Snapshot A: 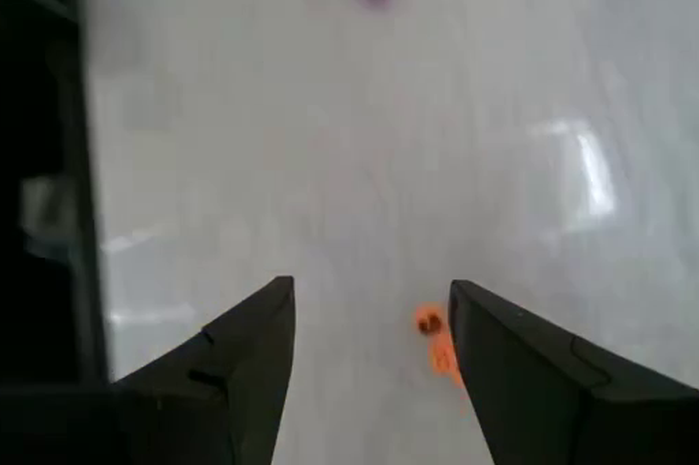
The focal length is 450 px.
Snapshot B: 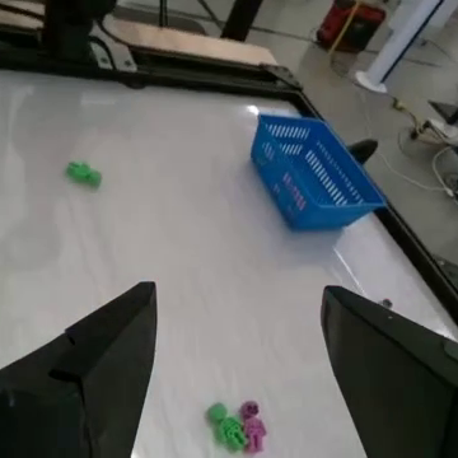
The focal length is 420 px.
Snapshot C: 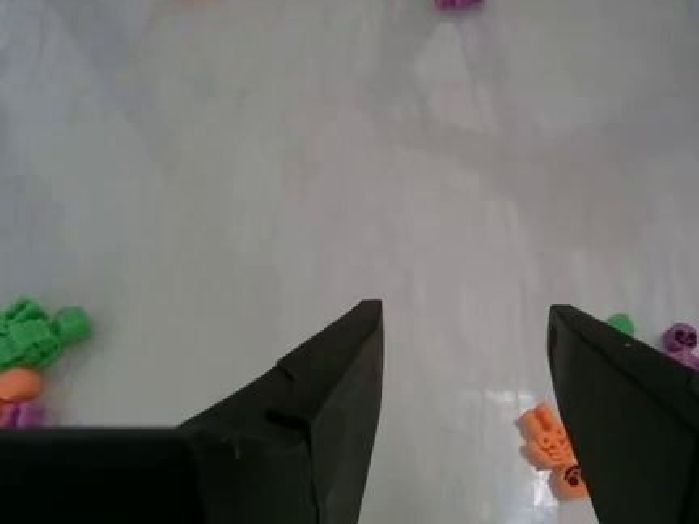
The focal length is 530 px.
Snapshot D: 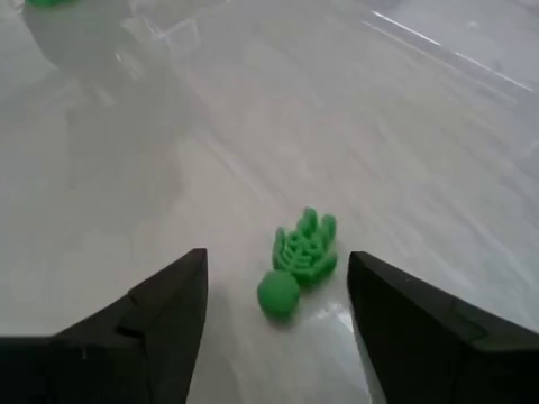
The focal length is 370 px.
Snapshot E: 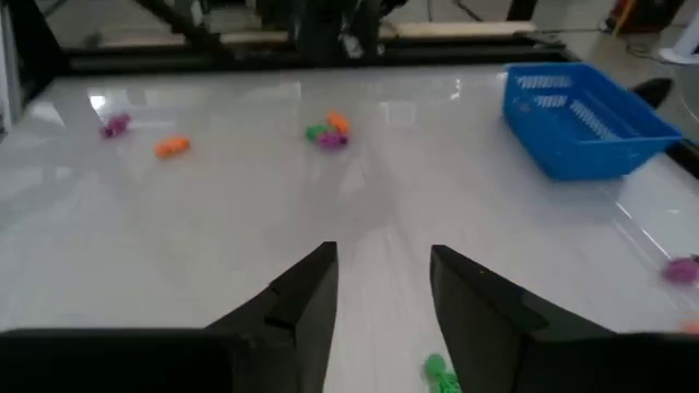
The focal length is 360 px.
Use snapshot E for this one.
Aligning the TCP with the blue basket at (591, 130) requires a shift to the right.
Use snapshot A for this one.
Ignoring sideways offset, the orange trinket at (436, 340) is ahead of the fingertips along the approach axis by 4.3 cm.
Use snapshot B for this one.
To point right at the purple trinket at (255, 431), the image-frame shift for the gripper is down.
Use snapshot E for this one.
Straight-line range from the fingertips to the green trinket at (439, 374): 15.6 cm.
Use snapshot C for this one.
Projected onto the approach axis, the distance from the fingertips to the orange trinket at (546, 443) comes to 6.9 cm.
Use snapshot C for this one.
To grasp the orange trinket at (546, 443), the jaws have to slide right.
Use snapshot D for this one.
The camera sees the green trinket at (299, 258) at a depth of 11.7 cm.
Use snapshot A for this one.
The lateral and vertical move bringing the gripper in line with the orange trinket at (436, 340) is 2.9 cm to the right and 4.3 cm down.
